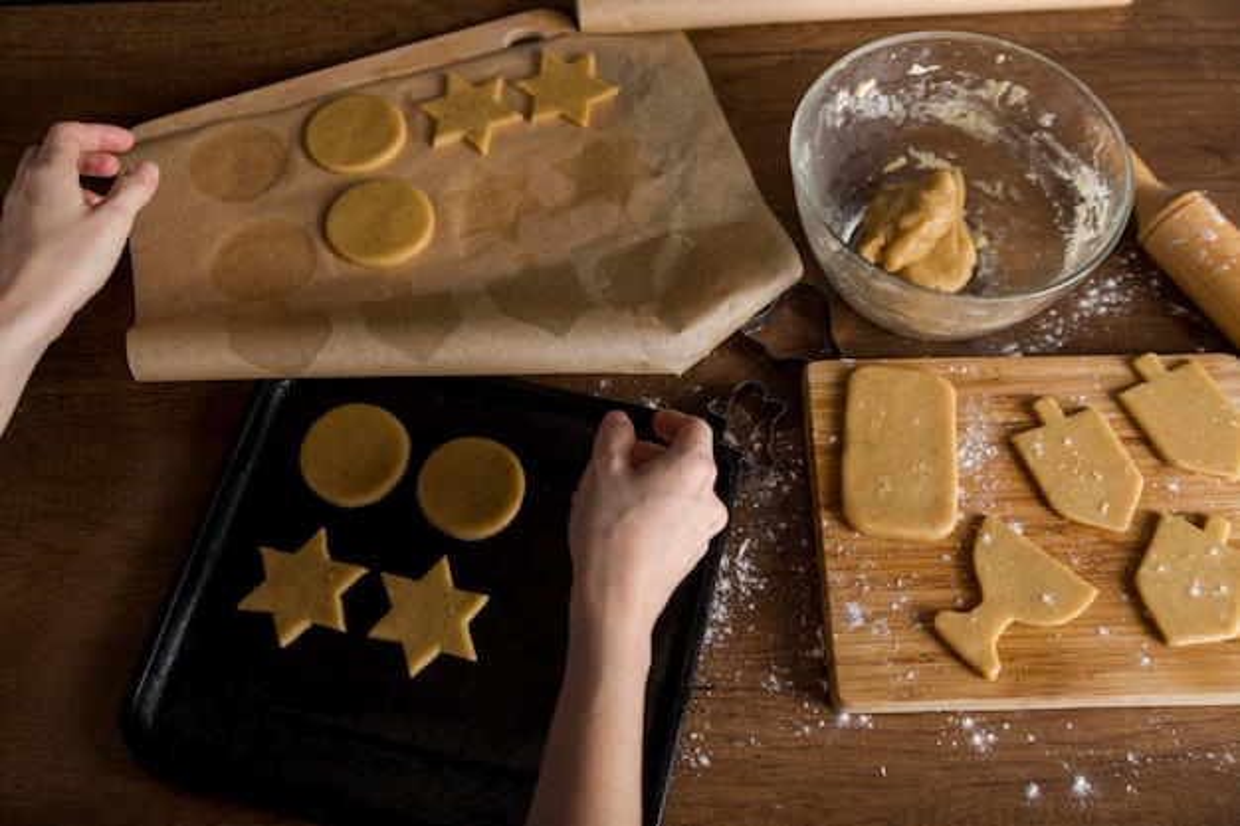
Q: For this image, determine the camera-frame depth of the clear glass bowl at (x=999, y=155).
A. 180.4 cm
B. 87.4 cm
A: B
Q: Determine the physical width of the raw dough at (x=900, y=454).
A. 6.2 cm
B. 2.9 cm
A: A
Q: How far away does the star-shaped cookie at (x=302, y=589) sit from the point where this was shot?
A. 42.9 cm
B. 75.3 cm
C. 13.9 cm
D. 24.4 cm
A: B
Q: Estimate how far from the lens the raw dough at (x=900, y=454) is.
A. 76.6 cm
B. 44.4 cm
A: A
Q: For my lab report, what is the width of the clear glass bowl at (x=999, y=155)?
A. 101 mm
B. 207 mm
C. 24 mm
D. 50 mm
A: B
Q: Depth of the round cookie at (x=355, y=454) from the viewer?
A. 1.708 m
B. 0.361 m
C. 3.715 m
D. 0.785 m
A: D
